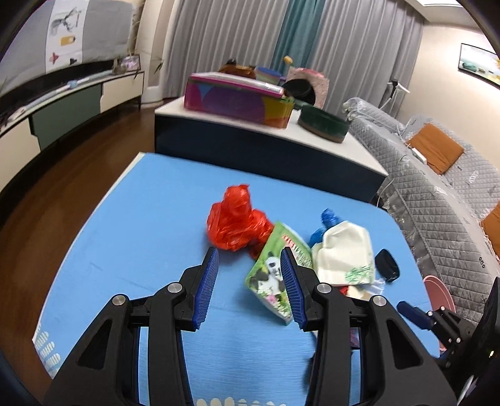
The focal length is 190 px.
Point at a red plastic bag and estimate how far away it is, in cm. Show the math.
Position in the image: (235, 226)
Edges: (212, 205), (269, 235)
Size in pixels = √((269 − 212)² + (235 − 205)²) = 64 px
Physical size ≈ 8.1 cm
Distance from the camera = focal length × physical size / size in pixels = 190 × 8.1 / 64 = 24.0 cm
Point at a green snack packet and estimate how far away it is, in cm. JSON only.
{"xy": [264, 279], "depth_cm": 19.0}
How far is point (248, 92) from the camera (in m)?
0.35
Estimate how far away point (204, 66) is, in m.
1.70
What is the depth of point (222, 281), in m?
0.23
